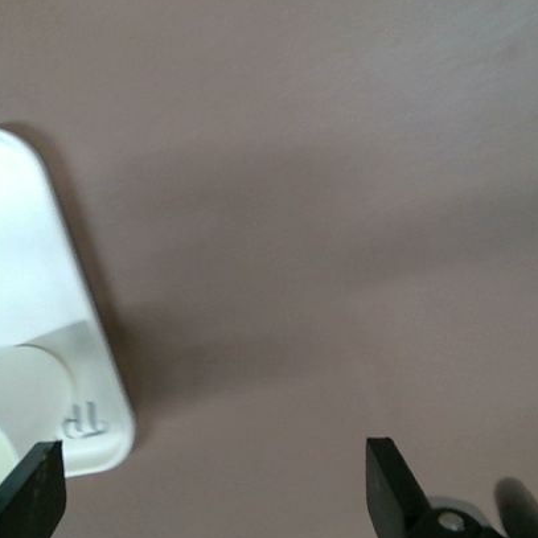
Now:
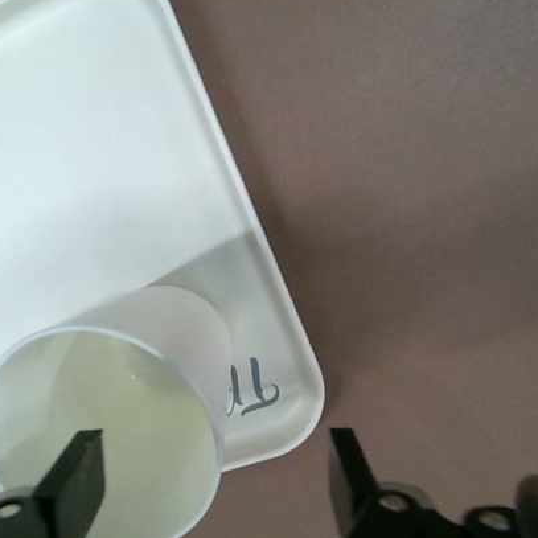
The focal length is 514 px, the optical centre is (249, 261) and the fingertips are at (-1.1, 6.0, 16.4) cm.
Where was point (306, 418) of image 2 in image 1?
[117, 449]
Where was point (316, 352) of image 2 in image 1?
[133, 404]
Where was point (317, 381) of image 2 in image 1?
[127, 425]
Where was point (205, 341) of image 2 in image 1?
[44, 395]
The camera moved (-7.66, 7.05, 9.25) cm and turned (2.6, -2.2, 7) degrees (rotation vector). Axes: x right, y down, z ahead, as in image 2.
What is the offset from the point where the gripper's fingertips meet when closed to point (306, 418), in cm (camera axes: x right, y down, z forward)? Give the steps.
Match in image 1: (117, 449)
Lens distortion: small
With the camera's turn undone = (117, 449) rotated by (-2.6, 2.2, -7) degrees = (161, 488)
Disparity in x = 161 − 306 = -145 px
Pixels from centre = 161 − 249 = -88 px
Depth = (focal length × move right − pixels from centre × move ahead) ÷ disparity = (514 × (-7.66) − (-88) × 9.25) ÷ (-145) = (-3937.24 − (-814)) ÷ (-145) = -3123.24 ÷ (-145) = 21.5 cm
Right of the camera = (x − centre x) × depth ÷ focal length = (306 − 249) × 21.5 ÷ 514 = 2.4 cm
Down from the camera = (y − centre y) × depth ÷ focal length = (418 − 261) × 21.5 ÷ 514 = 6.6 cm
Offset = (right, down, depth) − fingertips = (2.4, 6.6, 21.5) − (-1.1, 6.0, 16.4) = (3.5, 0.6, 5.1) cm
Between the fingers? no
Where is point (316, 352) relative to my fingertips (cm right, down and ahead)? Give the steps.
Match in image 1: (133, 404)
Lens distortion: small
With the camera's turn undone = (133, 404) rotated by (-2.6, 2.2, -7) degrees = (172, 440)
Disparity in x = 172 − 316 = -144 px
Pixels from centre = 172 − 249 = -77 px
Depth = (focal length × move right − pixels from centre × move ahead) ÷ disparity = (514 × (-7.66) − (-77) × 9.25) ÷ (-144) = (-3937.24 − (-712.25)) ÷ (-144) = -3224.99 ÷ (-144) = 22.4 cm
Right of the camera = (x − centre x) × depth ÷ focal length = (316 − 249) × 22.4 ÷ 514 = 2.9 cm
Down from the camera = (y − centre y) × depth ÷ focal length = (352 − 261) × 22.4 ÷ 514 = 4.0 cm
Offset = (right, down, depth) − fingertips = (2.9, 4.0, 22.4) − (-1.1, 6.0, 16.4) = (4.0, -2.0, 6.0) cm
Between the fingers? no
